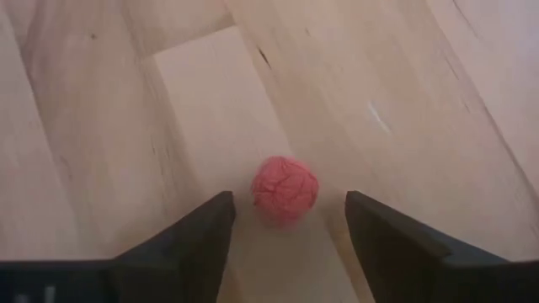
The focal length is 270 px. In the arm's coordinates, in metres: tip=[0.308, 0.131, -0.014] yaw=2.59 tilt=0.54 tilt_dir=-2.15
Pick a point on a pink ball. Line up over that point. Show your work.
Pink ball: pixel (285, 182)
Spot straight below the gripper: (293, 198)
Gap right in the picture ≈ -0.005 m
Gap up in the picture ≈ 0.006 m
Picture right, in the arm's axes = (cos(yaw), sin(yaw)) = (cos(2.59), sin(2.59)) = (-0.852, 0.524)
Picture up, in the arm's axes = (-sin(yaw), cos(yaw)) = (-0.524, -0.852)
Move = gap right * picture right + gap up * picture up = -0.005 * (-0.852, 0.524) + 0.006 * (-0.524, -0.852) = (0.001, -0.008) m
Target = tip + move = (0.308, 0.131) + (0.001, -0.008) = (0.309, 0.123) m
Length of the move = sqrt(0.001^2 + (-0.008)^2) = 0.008 m
Already lined up (within 0.02 m)? 0.008 < 0.02, so yes
